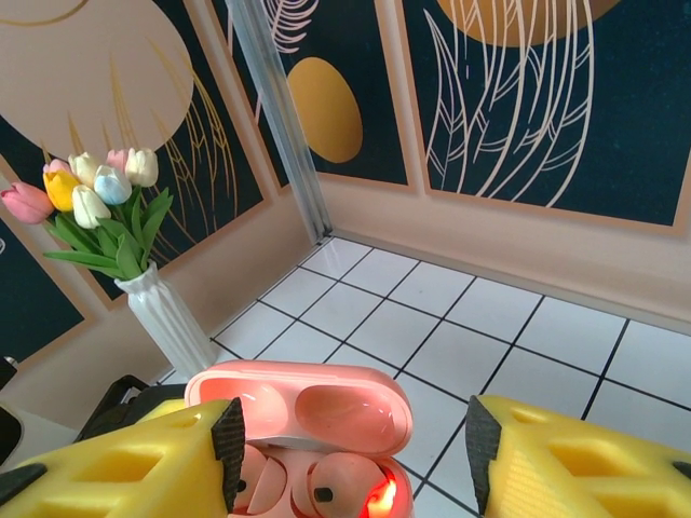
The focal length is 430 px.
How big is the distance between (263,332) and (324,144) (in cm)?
34.6

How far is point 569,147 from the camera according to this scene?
0.481m

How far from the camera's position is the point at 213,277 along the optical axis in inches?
29.51

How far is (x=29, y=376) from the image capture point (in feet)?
1.887

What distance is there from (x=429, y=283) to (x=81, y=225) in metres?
0.463

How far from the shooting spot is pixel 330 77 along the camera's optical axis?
65.5cm

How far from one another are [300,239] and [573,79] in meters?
0.568

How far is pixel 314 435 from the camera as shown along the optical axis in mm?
106

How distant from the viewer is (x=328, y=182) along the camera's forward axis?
0.818 m

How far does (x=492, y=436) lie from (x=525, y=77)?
1.603 feet

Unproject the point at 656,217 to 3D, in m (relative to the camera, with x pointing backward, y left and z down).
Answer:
(-0.462, -0.341, -0.050)

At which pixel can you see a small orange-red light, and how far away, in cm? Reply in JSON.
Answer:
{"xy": [380, 499], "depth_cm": 10.2}

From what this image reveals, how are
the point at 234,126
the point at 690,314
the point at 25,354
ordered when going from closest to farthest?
the point at 690,314
the point at 25,354
the point at 234,126

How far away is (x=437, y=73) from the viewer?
535 millimetres

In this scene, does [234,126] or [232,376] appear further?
[234,126]

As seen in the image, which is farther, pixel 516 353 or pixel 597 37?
pixel 516 353

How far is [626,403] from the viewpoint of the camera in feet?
1.414

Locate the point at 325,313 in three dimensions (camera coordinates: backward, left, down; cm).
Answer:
(-65.9, 3.0, 7.7)
